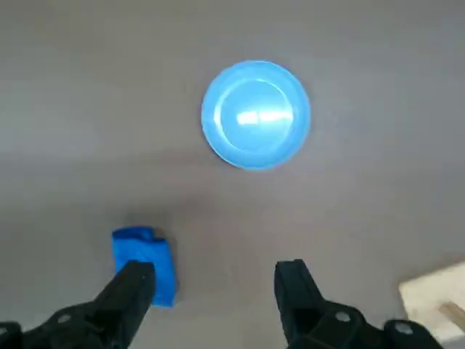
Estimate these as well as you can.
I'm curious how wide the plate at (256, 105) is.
Approximately 200mm.
